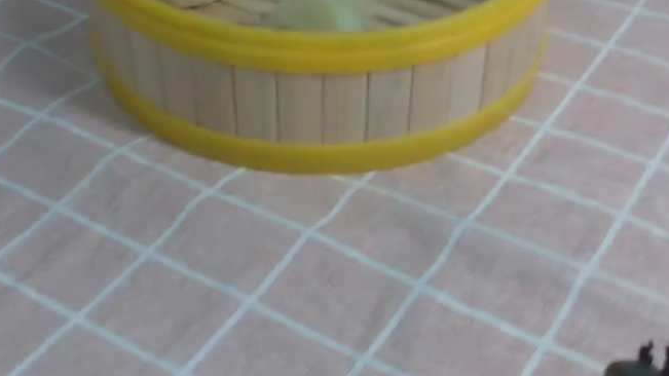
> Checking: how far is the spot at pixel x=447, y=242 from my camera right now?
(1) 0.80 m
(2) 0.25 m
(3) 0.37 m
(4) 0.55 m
3
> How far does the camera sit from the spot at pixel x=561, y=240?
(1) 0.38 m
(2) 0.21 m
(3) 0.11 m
1
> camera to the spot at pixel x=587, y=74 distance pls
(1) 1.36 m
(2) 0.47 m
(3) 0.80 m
2
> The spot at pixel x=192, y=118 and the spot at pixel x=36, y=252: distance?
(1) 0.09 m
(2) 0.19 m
1
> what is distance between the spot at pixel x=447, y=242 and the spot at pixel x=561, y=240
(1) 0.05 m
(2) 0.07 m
1
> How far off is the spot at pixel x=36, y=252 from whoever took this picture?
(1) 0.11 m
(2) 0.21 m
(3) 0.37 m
3
